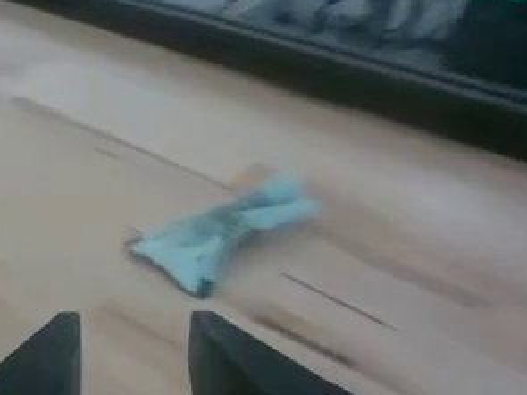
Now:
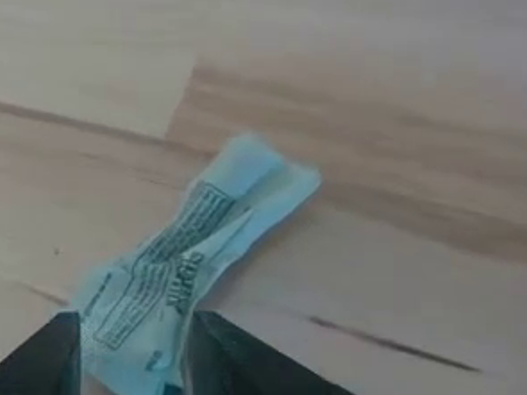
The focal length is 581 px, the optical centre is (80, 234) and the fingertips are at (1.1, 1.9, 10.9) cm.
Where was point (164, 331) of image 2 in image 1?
[210, 248]
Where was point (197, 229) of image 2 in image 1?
[244, 206]
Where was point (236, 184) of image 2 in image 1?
[272, 191]
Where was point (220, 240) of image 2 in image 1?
[257, 212]
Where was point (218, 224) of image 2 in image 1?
[258, 206]
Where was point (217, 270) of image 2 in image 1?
[251, 226]
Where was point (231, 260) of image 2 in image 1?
[261, 226]
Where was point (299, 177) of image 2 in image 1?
[307, 201]
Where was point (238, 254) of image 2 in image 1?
[265, 226]
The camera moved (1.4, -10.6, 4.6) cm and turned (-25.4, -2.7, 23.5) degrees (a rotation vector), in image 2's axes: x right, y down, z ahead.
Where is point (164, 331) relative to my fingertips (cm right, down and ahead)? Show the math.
Same point in image 1: (210, 248)
Lens distortion: small
Without the rotation = (210, 248) rotated by (25.4, 2.7, -23.5) degrees = (192, -88)
Parallax in y = -88 - 331 = -419 px
Pixels from centre = -88 - 234 = -322 px
Depth = (focal length * move down - pixels from centre * move ahead) / parallax = (581 * (-10.6) - (-322) * 4.6) / (-419) = (-6158.6 - (-1481.2)) / (-419) = -4677.4 / (-419) = 11.2 cm
Right of the camera = (x - centre x) * depth / focal length = (164 - 80) * 11.2 / 581 = 1.6 cm
Down from the camera = (y - centre y) * depth / focal length = (331 - 234) * 11.2 / 581 = 1.9 cm
From the fingertips = (right, down, depth) - fingertips = (1.6, 1.9, 11.2) - (1.1, 1.9, 10.9) = (0.5, 0.0, 0.3) cm
Between the fingers? yes
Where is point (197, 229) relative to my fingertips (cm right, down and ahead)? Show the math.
Same point in image 1: (244, 206)
Lens distortion: small
Without the rotation = (244, 206) rotated by (25.4, 2.7, -23.5) degrees = (215, -158)
Parallax in y = -158 - 229 = -387 px
Pixels from centre = -158 - 234 = -392 px
Depth = (focal length * move down - pixels from centre * move ahead) / parallax = (581 * (-10.6) - (-392) * 4.6) / (-387) = (-6158.6 - (-1803.2)) / (-387) = -4355.4 / (-387) = 11.3 cm
Right of the camera = (x - centre x) * depth / focal length = (197 - 80) * 11.3 / 581 = 2.3 cm
Down from the camera = (y - centre y) * depth / focal length = (229 - 234) * 11.3 / 581 = -0.1 cm
From the fingertips = (right, down, depth) - fingertips = (2.3, -0.1, 11.3) - (1.1, 1.9, 10.9) = (1.2, -2.0, 0.4) cm
Between the fingers? maybe
